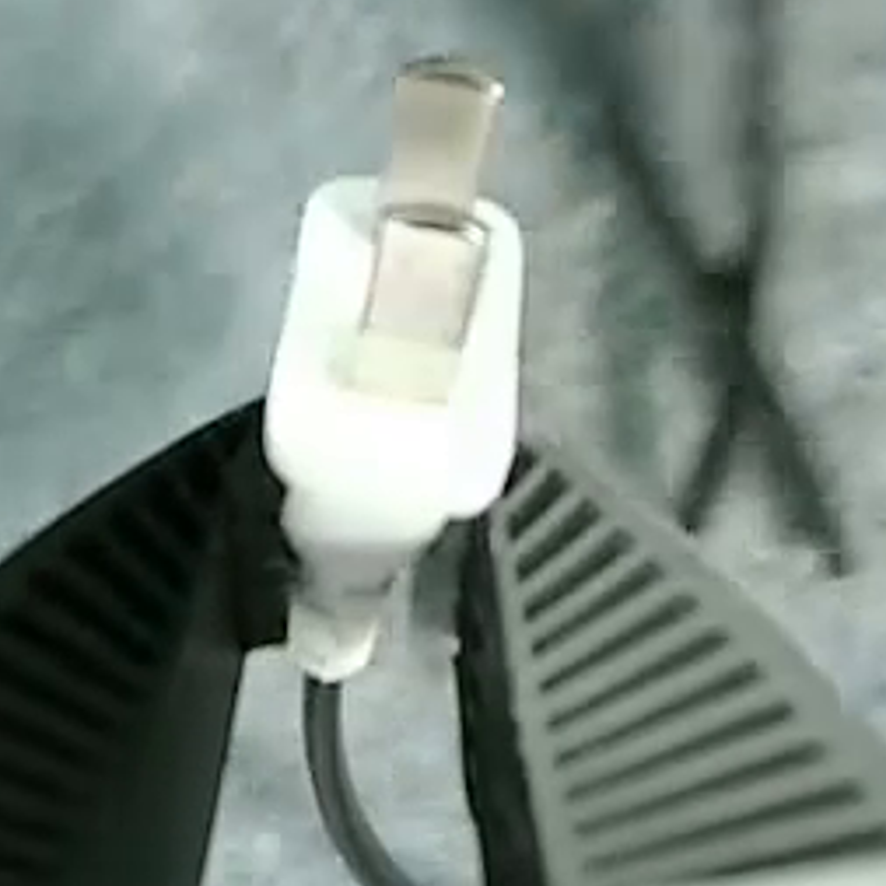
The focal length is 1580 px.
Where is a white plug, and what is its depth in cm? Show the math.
Pixel: (404, 320)
Edges: (275, 367), (517, 375)
Apparent size = √((517 - 275)² + (375 - 367)²) = 242 px
Physical size ≈ 1.6 cm
Depth = focal length · physical size / apparent size = 1580 · 1.6 / 242 = 10.4 cm
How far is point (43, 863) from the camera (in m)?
0.084
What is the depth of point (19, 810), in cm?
8.7
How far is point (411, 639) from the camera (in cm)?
17.0
